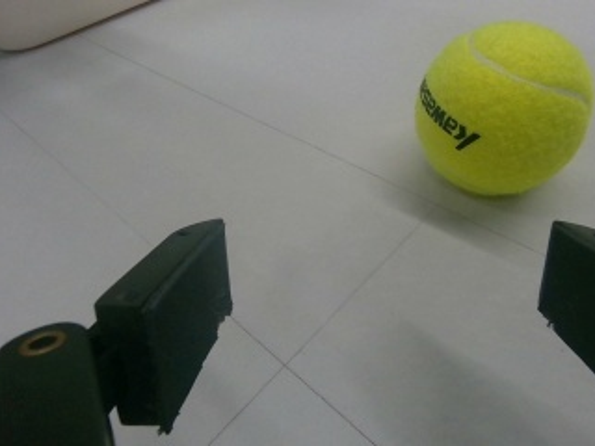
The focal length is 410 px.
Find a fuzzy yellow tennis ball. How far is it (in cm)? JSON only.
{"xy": [504, 101], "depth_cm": 13.6}
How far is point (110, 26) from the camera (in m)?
0.357
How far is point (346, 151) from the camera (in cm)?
21.1
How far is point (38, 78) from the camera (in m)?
0.300
